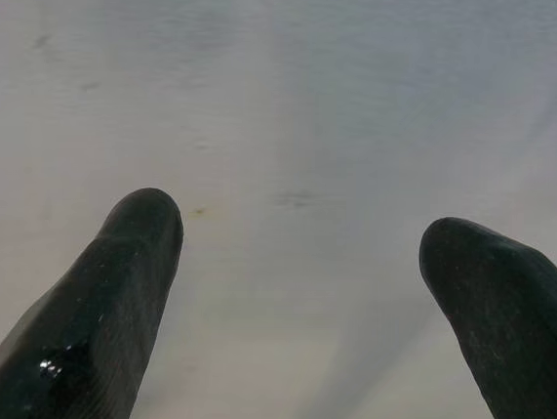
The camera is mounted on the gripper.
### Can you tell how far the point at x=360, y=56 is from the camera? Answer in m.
0.240 meters

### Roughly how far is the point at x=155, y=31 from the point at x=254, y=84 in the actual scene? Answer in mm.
63 millimeters

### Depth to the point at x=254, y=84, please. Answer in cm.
24.5 centimeters

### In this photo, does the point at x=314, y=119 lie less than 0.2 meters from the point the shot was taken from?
no

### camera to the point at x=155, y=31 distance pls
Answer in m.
0.218 meters

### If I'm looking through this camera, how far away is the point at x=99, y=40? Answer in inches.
8.6 inches

